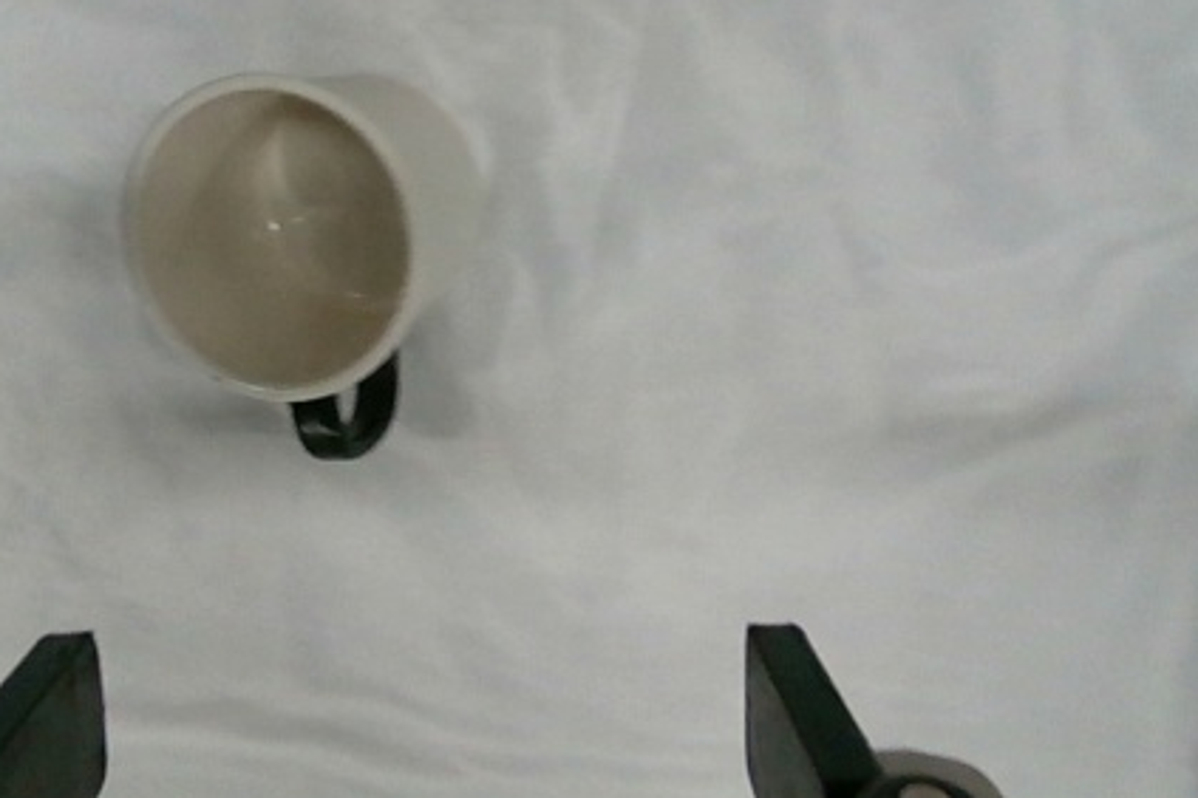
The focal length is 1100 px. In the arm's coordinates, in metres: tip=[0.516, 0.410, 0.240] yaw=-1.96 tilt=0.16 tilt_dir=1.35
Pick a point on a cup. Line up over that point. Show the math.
Cup: pixel (304, 216)
Going straight down, the gripper lands at: (563, 328)
Gap right in the picture ≈ -0.089 m
Gap up in the picture ≈ 0.041 m
Picture right, in the arm's axes = (cos(yaw), sin(yaw)) = (cos(-1.96), sin(-1.96)) = (-0.379, -0.925)
Picture up, in the arm's axes = (-sin(yaw), cos(yaw)) = (0.925, -0.379)
Move = gap right · picture right + gap up · picture up = -0.089 · (-0.379, -0.925) + 0.041 · (0.925, -0.379) = (0.072, 0.067) m
New position = tip + move = (0.516, 0.410) + (0.072, 0.067) = (0.588, 0.477) m
Length of the move = √(0.072² + 0.067²) = 0.098 m
Lined up before the move (within 0.02 m)? 0.098 ≥ 0.02, so no
